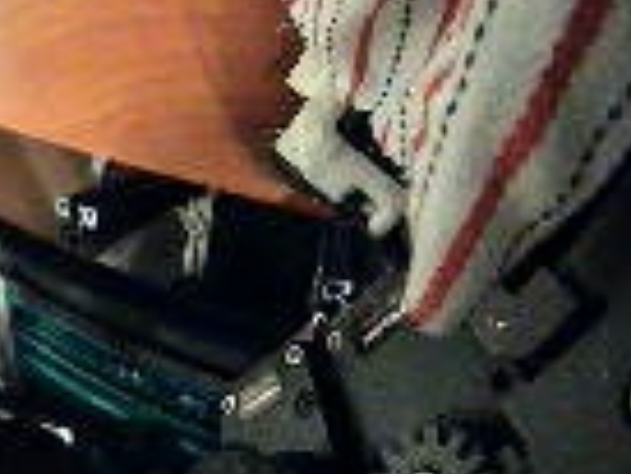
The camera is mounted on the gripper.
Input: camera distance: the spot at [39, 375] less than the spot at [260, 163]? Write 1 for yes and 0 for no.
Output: 0
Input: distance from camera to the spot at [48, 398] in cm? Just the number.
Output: 28.3
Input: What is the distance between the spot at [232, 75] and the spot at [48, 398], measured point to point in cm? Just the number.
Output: 37.2
